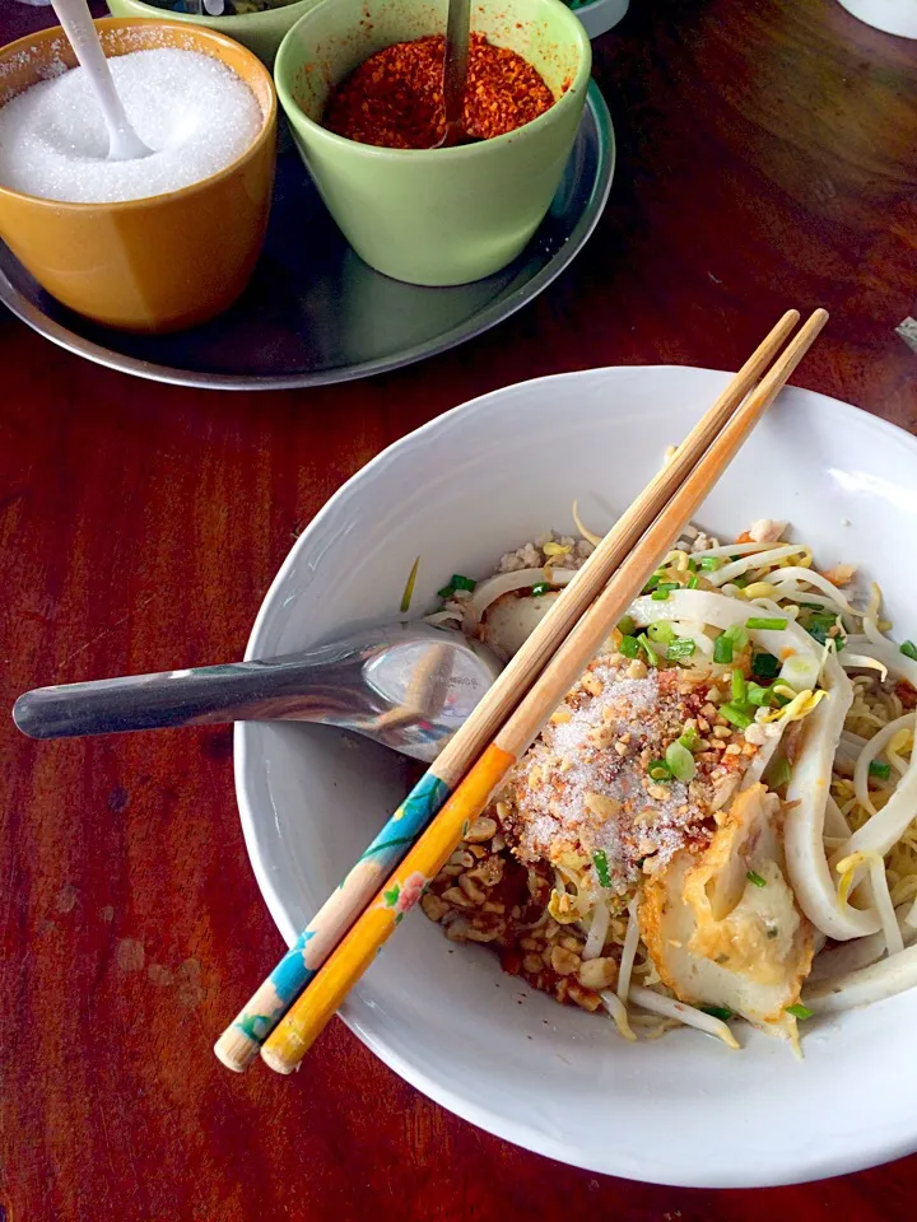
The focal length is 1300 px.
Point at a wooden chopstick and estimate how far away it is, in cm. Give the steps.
Location: (522, 730)
Opposite edges: (274, 1067), (822, 309)
Apparent span = sqrt((822 - 274)^2 + (1067 - 309)^2) = 935 px
Real span: about 22.7 cm
Distance = focal length * real span / apparent span = 1300 * 22.7 / 935 = 31.6 cm
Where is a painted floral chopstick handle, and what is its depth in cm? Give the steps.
Location: (383, 914)
Opposite edges: (271, 1067), (506, 751)
Apparent span = sqrt((506 - 271)^2 + (1067 - 751)^2) = 394 px
Real span: about 8.9 cm
Distance = focal length * real span / apparent span = 1300 * 8.9 / 394 = 29.4 cm
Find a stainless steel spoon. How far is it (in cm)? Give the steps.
Location: (292, 689)
Opposite edges: (13, 712), (494, 677)
Apparent span = sqrt((494 - 13)^2 + (712 - 677)^2) = 482 px
Real span: about 12.8 cm
Distance = focal length * real span / apparent span = 1300 * 12.8 / 482 = 34.5 cm
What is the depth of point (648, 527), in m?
0.36
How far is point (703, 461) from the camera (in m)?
0.37
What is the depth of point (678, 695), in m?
0.36
